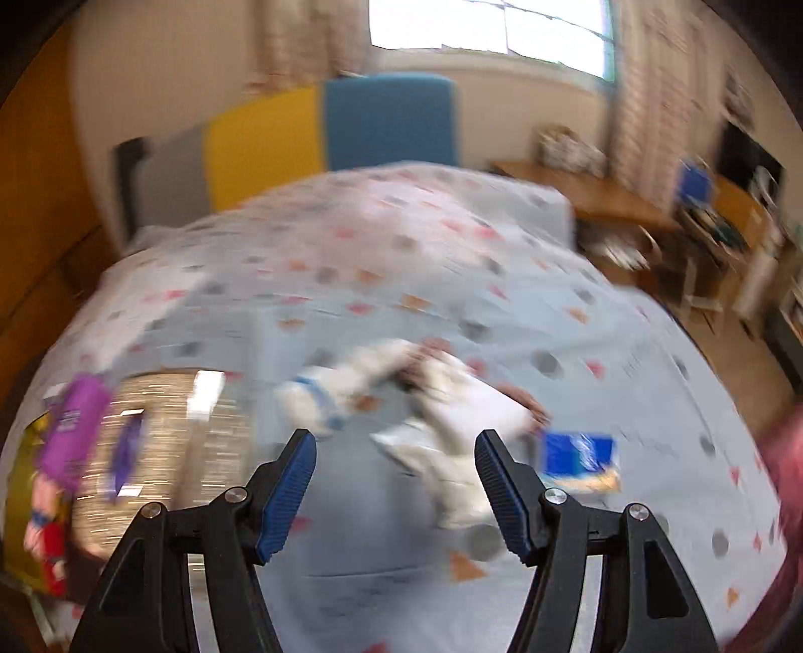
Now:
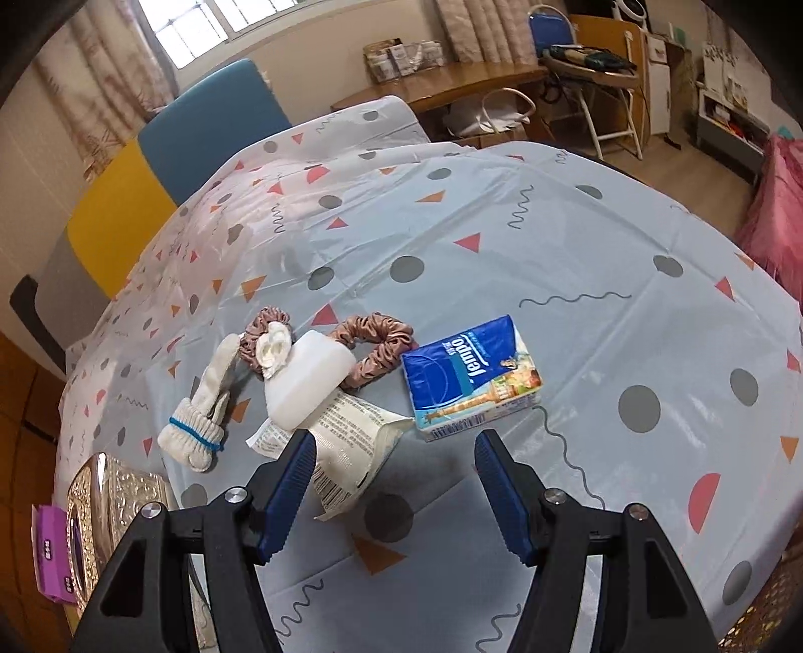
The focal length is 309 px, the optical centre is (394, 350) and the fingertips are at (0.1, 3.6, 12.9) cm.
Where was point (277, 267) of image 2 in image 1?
[440, 299]
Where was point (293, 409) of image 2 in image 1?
[466, 439]
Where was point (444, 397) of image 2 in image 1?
[564, 474]
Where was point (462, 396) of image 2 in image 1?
[573, 477]
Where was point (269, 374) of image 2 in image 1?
[447, 399]
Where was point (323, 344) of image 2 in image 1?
[503, 399]
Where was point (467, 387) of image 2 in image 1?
[580, 473]
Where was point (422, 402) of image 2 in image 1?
[550, 470]
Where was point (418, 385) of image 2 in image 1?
[552, 459]
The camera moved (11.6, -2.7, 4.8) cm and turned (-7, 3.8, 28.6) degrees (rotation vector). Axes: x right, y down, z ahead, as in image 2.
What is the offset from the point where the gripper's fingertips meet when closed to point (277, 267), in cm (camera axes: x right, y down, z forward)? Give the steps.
Match in image 1: (440, 299)
Lens distortion: too large to triangulate
Depth by eye ~ 31.4 cm
Right of the camera ~ -12.9 cm
Down from the camera ~ -9.1 cm
From the fingertips = (right, down, depth) - fingertips = (-12.9, -9.1, 31.4) - (0.1, 3.6, 12.9) = (-13.0, -12.7, 18.5) cm
Would closing now pinch that exact spot? no
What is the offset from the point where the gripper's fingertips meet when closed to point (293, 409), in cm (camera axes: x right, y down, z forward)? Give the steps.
Match in image 1: (466, 439)
Lens distortion: small
With the camera's turn undone = (466, 439) rotated by (7, -3.8, -28.6) degrees = (468, 361)
Disparity in x = 468 - 293 = 175 px
Pixels from centre = 468 - 394 = 74 px
Depth = (focal length * move right - pixels from centre * move ahead) / disparity = (309 * 11.6 - 74 * 4.8) / 175 = (3584.4 - 355.2) / 175 = 3229.2 / 175 = 18.5 cm
Right of the camera ~ -6.4 cm
Down from the camera ~ 3.7 cm
From the fingertips = (right, down, depth) - fingertips = (-6.4, 3.7, 18.5) - (0.1, 3.6, 12.9) = (-6.5, 0.1, 5.6) cm
Would closing now pinch that exact spot? no
